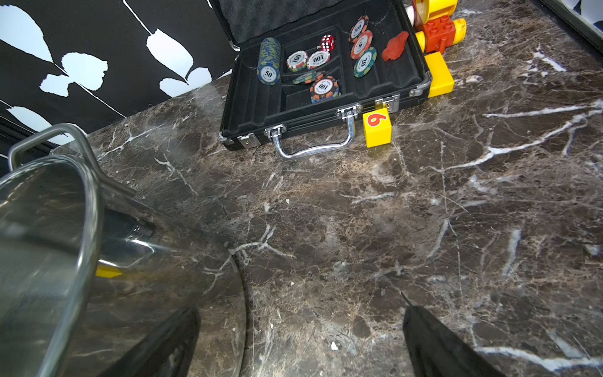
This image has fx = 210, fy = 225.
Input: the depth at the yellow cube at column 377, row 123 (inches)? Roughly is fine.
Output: 9 inches.
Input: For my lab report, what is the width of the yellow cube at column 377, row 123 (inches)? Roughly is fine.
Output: 1 inch.
